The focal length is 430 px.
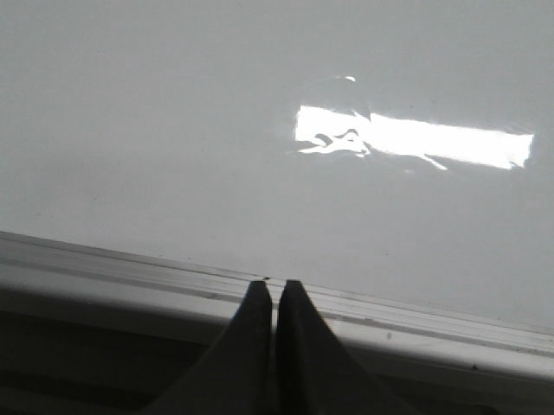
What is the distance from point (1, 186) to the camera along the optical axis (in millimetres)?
160

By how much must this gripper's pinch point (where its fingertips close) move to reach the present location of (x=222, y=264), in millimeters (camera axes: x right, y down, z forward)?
(-21, -5, 46)

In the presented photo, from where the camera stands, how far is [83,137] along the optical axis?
0.167m

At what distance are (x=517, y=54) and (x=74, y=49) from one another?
19.0cm

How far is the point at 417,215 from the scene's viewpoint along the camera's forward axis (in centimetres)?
17.4

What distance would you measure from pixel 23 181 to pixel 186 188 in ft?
0.195

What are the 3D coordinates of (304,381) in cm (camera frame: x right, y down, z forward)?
(0.4, 3.1, 6.9)

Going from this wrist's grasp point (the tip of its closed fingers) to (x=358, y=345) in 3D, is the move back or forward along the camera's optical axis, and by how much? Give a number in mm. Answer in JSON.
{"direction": "forward", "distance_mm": 35}

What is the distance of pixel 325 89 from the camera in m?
0.183

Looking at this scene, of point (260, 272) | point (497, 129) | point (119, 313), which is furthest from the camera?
point (497, 129)

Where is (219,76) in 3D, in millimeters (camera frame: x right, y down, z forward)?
(-24, -48, 180)

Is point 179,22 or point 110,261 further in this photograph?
point 179,22

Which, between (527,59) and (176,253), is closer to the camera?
(176,253)

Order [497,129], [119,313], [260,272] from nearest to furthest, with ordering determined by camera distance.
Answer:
[119,313]
[260,272]
[497,129]

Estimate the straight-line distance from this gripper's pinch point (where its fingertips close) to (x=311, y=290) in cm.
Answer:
5.0

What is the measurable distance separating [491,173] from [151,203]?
0.142m

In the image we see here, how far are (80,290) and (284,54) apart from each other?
0.401 feet

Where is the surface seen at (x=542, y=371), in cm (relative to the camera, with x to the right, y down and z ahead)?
(9.7, 6.6, 15.7)

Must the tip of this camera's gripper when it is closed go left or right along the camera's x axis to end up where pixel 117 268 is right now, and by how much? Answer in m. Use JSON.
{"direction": "left", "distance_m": 0.057}

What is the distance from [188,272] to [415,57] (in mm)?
131

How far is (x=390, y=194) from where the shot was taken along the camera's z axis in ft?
0.575

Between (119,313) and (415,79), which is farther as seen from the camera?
(415,79)

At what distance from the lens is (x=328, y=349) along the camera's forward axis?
0.079m

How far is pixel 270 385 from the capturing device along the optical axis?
0.099m

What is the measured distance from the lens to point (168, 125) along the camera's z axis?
17.4 centimetres

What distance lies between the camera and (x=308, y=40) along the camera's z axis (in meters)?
0.186

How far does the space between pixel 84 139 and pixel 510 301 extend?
17.7 cm
